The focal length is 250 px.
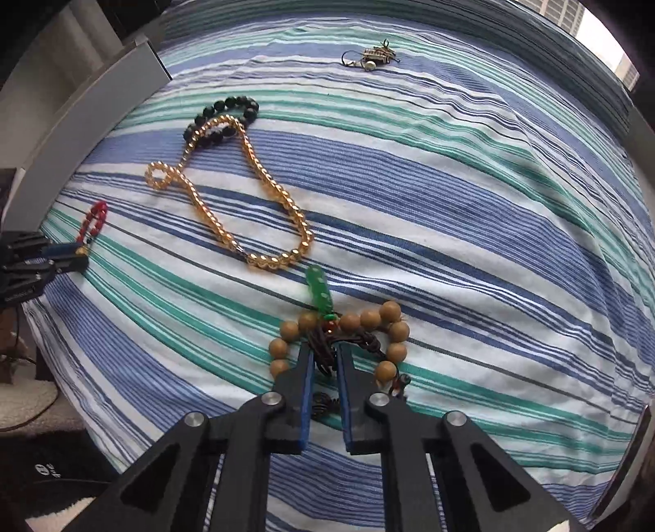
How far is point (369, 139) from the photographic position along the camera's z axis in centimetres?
16.0

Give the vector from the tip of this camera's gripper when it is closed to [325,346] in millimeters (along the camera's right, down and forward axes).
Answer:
(-1, -5, -7)

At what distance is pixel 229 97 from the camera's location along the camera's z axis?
18.3cm

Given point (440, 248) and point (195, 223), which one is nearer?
point (440, 248)

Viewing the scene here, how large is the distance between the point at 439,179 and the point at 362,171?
0.05 meters

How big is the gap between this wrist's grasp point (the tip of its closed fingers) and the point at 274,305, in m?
0.04

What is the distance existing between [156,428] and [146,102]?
41.6cm

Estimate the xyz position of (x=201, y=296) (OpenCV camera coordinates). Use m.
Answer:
(-0.077, 0.008, 0.143)

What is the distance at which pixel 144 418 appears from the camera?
0.13 metres

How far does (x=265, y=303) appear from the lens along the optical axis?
0.14 meters

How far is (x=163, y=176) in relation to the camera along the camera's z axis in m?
0.18

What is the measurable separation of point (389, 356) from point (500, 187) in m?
0.14

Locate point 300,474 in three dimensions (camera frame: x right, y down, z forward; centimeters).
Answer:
(-1.4, 10.7, 11.1)

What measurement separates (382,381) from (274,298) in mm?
73

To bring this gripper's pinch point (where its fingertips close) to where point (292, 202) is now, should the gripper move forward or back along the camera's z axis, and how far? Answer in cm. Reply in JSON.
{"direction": "forward", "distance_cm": 2.0}

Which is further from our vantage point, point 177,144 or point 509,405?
point 177,144

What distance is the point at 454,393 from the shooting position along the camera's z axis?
114 millimetres

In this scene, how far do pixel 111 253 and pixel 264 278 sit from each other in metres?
0.16

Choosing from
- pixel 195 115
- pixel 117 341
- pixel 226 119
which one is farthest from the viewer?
pixel 195 115

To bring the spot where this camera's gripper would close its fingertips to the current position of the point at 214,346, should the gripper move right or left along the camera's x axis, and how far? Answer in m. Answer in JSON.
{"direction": "left", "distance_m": 0.066}

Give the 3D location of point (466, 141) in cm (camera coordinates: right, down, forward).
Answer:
(11.0, -11.0, 15.1)

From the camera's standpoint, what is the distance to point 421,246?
0.14 m

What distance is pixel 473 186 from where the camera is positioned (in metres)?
0.14

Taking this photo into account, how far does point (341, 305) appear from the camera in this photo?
13.2 cm

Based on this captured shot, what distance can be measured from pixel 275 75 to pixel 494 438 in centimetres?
36.4

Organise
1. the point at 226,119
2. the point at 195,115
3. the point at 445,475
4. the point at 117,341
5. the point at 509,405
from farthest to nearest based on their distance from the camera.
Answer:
the point at 195,115, the point at 226,119, the point at 117,341, the point at 509,405, the point at 445,475
